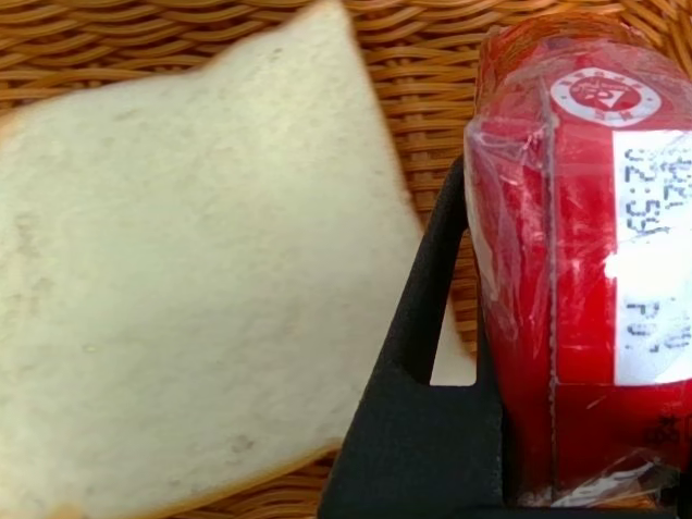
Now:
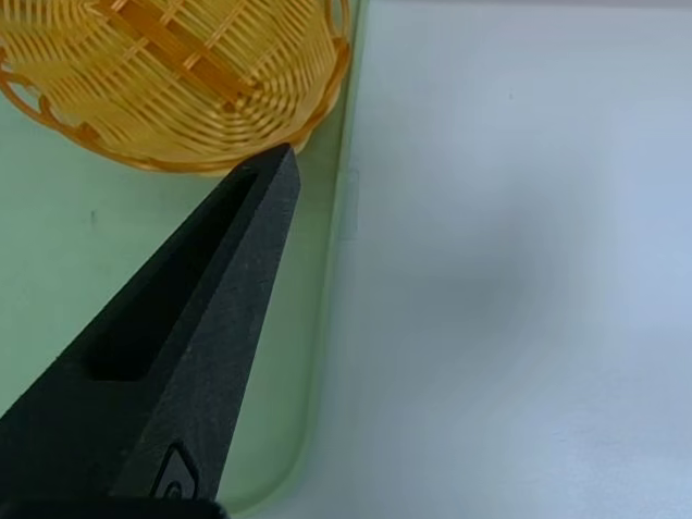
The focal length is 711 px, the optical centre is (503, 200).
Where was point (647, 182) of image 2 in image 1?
out of view
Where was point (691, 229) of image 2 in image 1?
out of view
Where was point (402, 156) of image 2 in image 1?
out of view
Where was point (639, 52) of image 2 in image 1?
out of view
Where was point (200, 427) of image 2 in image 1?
on the gripper
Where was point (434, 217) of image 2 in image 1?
out of view
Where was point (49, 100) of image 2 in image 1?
out of view
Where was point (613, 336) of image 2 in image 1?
out of view
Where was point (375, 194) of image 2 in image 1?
out of view
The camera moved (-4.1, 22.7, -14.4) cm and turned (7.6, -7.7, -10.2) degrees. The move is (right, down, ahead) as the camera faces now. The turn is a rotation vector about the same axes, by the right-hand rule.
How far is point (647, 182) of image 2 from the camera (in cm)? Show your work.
In image 1: out of view, so can't triangulate
Depth ≈ 30.1 cm
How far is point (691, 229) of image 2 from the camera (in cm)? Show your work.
In image 1: out of view, so can't triangulate
Depth ≈ 29.5 cm
